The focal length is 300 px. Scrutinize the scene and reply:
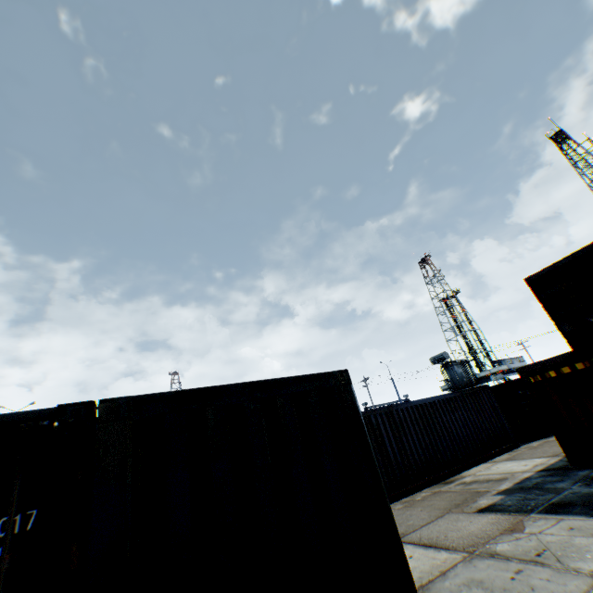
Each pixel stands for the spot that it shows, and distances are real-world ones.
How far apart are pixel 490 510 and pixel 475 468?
6.07 meters

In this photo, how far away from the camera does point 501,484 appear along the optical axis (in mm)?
8953

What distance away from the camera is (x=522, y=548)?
4984 millimetres

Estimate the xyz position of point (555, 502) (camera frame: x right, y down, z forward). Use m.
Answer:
(5.68, 4.52, 6.51)

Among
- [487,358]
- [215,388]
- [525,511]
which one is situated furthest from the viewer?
[487,358]

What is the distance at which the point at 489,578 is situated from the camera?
14.3 ft

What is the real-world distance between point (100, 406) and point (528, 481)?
36.7 ft

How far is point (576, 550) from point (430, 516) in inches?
152

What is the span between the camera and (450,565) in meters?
5.03

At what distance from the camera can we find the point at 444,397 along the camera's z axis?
543 inches

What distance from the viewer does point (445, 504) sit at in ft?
27.7

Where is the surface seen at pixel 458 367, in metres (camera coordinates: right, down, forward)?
(15.96, 7.00, 29.27)

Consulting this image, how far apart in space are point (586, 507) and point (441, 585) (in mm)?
3789

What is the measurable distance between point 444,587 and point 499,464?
373 inches

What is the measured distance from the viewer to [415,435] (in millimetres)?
12023

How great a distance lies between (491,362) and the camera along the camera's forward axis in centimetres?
5378

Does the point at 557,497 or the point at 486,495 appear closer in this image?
the point at 557,497

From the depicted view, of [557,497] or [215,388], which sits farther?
[557,497]

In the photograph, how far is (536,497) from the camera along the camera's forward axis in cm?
713

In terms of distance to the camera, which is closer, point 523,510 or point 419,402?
point 523,510

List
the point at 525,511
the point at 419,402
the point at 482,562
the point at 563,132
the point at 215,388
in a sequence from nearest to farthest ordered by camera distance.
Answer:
the point at 215,388, the point at 482,562, the point at 525,511, the point at 419,402, the point at 563,132

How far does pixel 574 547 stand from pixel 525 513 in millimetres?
1965

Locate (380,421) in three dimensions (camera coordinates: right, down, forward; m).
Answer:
(3.28, 4.88, 11.61)
